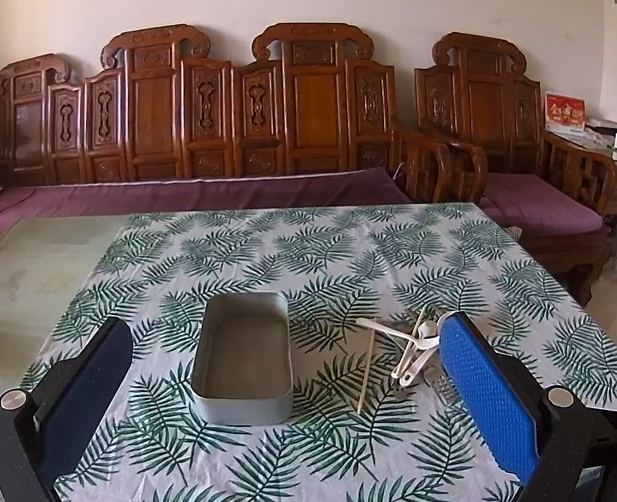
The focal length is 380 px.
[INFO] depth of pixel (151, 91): 1443mm
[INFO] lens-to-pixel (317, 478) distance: 366mm
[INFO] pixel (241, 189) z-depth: 1415mm
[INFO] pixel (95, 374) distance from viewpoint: 88mm
